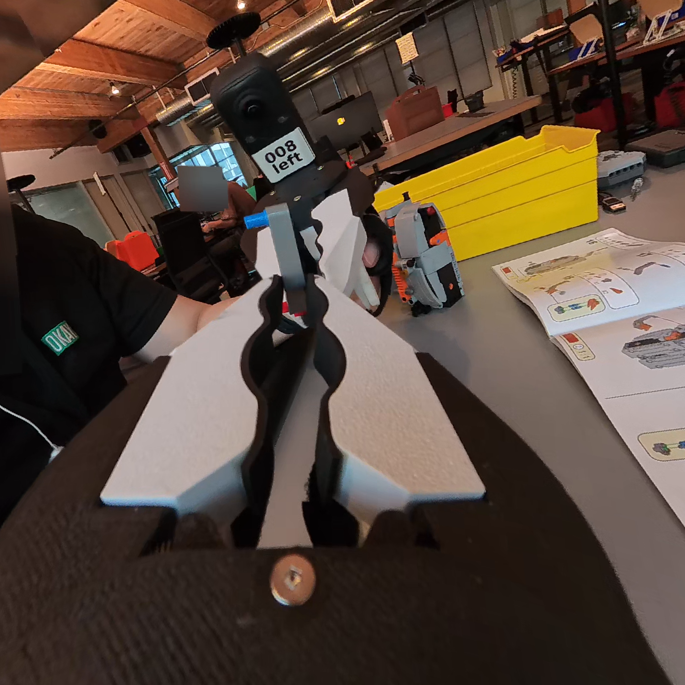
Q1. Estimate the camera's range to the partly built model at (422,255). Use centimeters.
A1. Around 39.4 cm.

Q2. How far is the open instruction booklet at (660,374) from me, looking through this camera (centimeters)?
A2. Around 25.1 cm.

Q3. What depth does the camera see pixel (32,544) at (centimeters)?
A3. Around 5.5 cm.

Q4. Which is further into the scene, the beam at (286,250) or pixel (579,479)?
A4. Pixel (579,479).

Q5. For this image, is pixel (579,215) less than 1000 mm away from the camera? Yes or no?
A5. Yes.

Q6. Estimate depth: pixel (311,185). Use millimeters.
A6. Around 257 mm.

